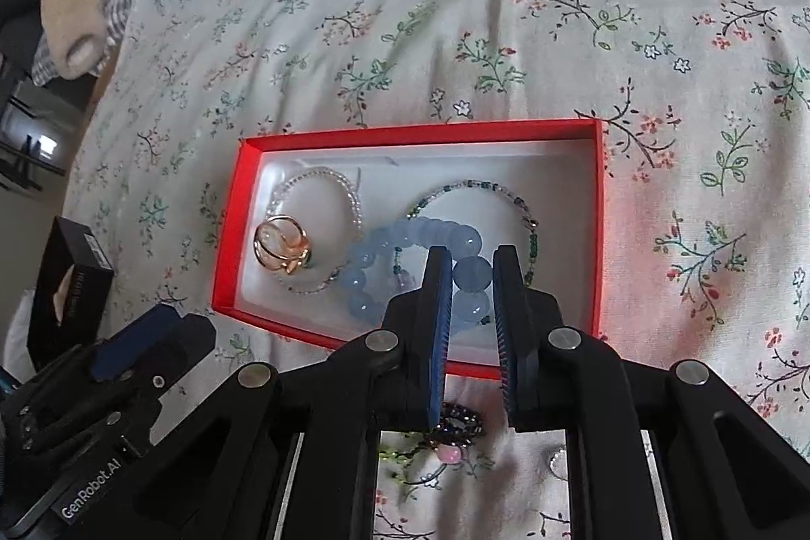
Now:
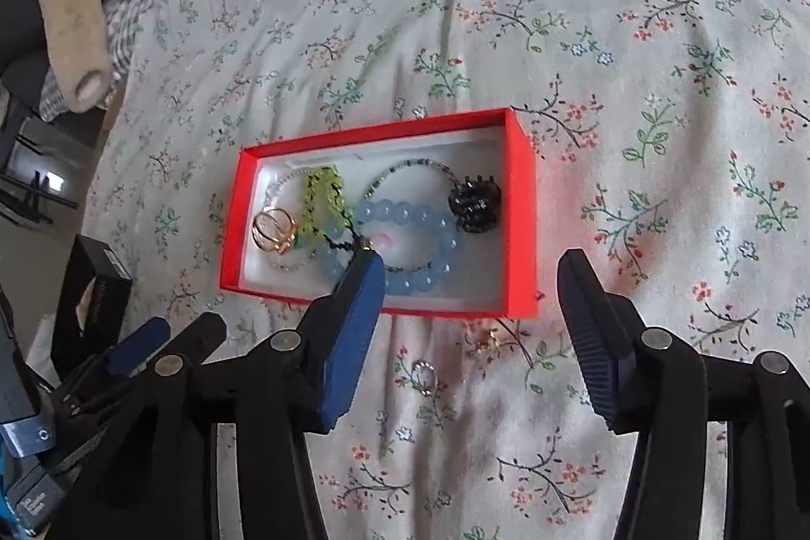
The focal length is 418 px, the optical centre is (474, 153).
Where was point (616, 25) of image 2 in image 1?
[692, 28]
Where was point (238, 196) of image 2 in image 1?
[237, 194]
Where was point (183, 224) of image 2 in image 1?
[170, 216]
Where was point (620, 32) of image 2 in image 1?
[697, 36]
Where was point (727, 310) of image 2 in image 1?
[794, 356]
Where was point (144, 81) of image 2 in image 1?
[138, 48]
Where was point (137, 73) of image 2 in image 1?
[132, 39]
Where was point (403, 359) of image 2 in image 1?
hidden
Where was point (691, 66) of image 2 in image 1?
[771, 84]
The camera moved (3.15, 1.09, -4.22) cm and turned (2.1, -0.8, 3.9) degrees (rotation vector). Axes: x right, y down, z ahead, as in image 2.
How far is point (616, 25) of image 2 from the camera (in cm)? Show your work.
Match in image 1: (692, 28)
Lens distortion: too large to triangulate
Depth ≈ 25.3 cm
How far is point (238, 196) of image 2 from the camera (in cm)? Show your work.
Match in image 1: (237, 194)
Lens distortion: too large to triangulate
Depth ≈ 23.7 cm
